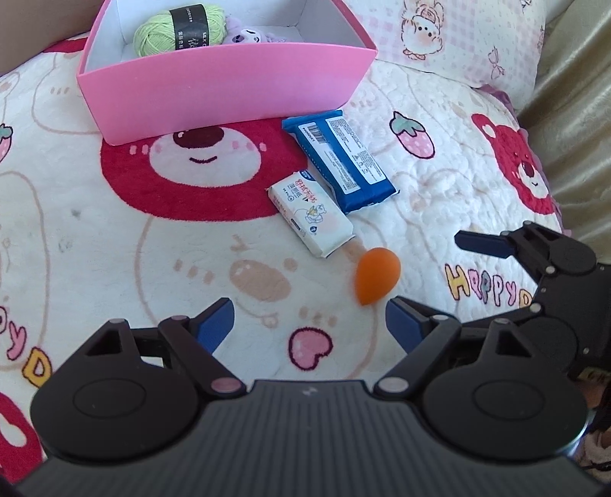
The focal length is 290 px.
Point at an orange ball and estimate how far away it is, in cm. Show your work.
Location: (378, 270)
Endpoints: (377, 247), (377, 300)
Size in pixels = 300 - 247 = 53 px
Physical size: about 4.7 cm
Depth = focal length * physical size / size in pixels = 290 * 4.7 / 53 = 25.7 cm
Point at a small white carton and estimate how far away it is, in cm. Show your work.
Location: (300, 199)
Endpoints: (285, 178), (338, 247)
Size in pixels = sqrt((338 - 285)^2 + (247 - 178)^2) = 87 px
Physical size: about 8.0 cm
Depth = focal length * physical size / size in pixels = 290 * 8.0 / 87 = 26.7 cm
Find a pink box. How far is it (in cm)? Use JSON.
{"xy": [189, 88], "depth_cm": 21.5}
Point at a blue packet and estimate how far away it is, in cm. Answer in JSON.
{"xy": [346, 166], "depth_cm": 28.6}
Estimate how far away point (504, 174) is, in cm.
39.1
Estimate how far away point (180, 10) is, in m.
0.233
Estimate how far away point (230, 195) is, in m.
0.257
